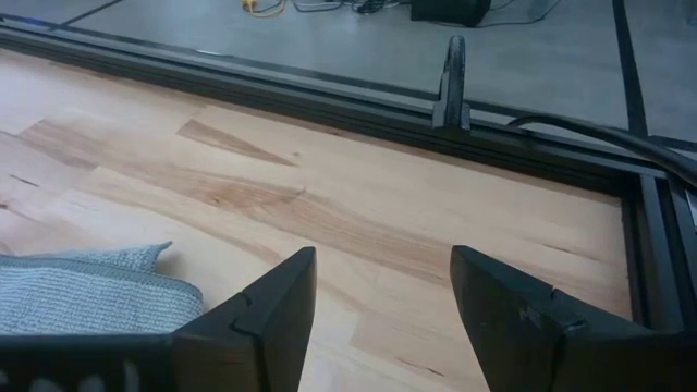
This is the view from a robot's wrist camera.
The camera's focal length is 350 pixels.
The spot at pixel (x=326, y=28) is how far from the spot at pixel (x=356, y=173), in millimeters? Use a full sentence. The real-world distance between the spot at pixel (x=356, y=173) and the spot at pixel (x=326, y=28) is approximately 2443 mm.
Where along the depth axis is the spot at pixel (x=326, y=28), counting from the camera, in millimeters? Use a full sentence. The spot at pixel (x=326, y=28) is at a depth of 2390 mm.
Of the two, the spot at pixel (x=188, y=196) and the spot at pixel (x=71, y=46), which is closest to the camera? Use a full sentence. Between the spot at pixel (x=71, y=46) and the spot at pixel (x=188, y=196), the nearer to the camera turns out to be the spot at pixel (x=188, y=196).
If I'm looking through this camera, how far away is the spot at pixel (x=606, y=22), in millimeters? Use a full sentence. The depth of the spot at pixel (x=606, y=22) is 2252 mm.
Along the viewing direction, how far away is the spot at pixel (x=184, y=167), in millimeters? Use a full sentence. The estimated depth of the spot at pixel (x=184, y=167) from the camera is 239 mm.
How far away does the spot at pixel (x=576, y=175) sit from the point where this was shot, in millimeters? Use a full sentence. The spot at pixel (x=576, y=175) appears at a camera distance of 212 mm.
